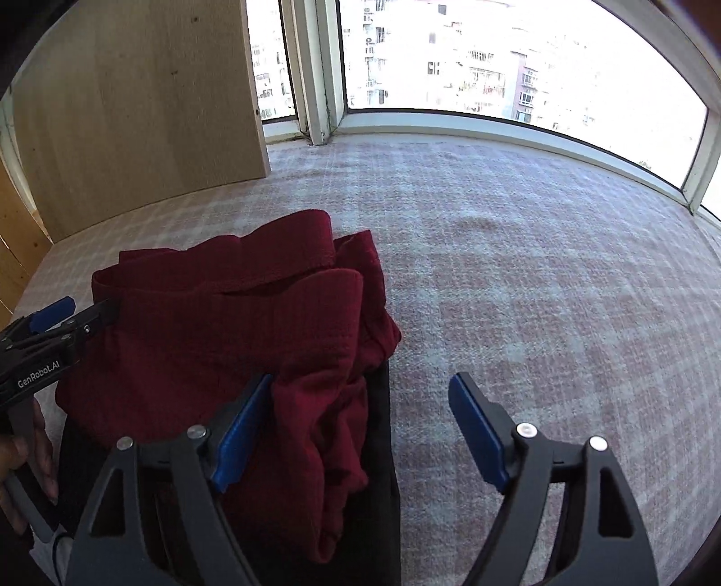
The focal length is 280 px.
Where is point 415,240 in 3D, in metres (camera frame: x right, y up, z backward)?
(0.037, 0.043, -0.188)

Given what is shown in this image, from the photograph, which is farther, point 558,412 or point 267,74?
point 267,74

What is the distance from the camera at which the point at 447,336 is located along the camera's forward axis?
5.63 inches

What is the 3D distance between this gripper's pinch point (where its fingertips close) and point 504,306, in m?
0.094

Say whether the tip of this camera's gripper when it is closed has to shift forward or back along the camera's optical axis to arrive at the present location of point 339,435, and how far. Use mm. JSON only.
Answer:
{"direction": "back", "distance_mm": 44}

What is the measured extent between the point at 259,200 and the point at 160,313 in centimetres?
15.6

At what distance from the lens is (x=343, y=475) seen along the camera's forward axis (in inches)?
3.07

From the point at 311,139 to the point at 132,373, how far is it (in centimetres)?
32.0

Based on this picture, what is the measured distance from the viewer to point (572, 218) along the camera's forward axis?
204 mm

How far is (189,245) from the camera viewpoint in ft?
0.669

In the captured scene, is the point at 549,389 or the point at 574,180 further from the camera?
the point at 574,180

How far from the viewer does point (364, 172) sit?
24.9 cm

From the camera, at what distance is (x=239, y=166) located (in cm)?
24.9

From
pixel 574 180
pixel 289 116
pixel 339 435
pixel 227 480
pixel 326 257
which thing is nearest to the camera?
pixel 227 480

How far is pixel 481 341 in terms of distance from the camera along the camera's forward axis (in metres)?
0.140

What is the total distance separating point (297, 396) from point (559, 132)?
1.658 feet

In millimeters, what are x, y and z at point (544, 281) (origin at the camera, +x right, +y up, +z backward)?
(125, 14, -161)

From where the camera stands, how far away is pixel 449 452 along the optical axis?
0.108 meters

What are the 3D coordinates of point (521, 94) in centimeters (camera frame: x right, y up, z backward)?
(23.2, 30.3, -27.0)

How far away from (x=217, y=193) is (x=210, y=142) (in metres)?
0.059

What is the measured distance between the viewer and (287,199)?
0.229m

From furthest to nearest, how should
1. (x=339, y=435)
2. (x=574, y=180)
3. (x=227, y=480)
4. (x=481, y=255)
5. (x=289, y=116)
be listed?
(x=289, y=116)
(x=574, y=180)
(x=481, y=255)
(x=339, y=435)
(x=227, y=480)

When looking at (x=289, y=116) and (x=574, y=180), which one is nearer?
(x=574, y=180)

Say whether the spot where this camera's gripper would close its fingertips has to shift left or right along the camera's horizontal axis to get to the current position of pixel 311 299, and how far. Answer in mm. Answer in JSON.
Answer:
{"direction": "left", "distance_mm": 19}

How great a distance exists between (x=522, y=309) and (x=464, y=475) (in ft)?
0.337

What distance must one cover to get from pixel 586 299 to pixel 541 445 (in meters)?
0.147

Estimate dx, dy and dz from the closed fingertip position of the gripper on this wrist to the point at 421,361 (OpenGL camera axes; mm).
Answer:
(29, 6, -6)
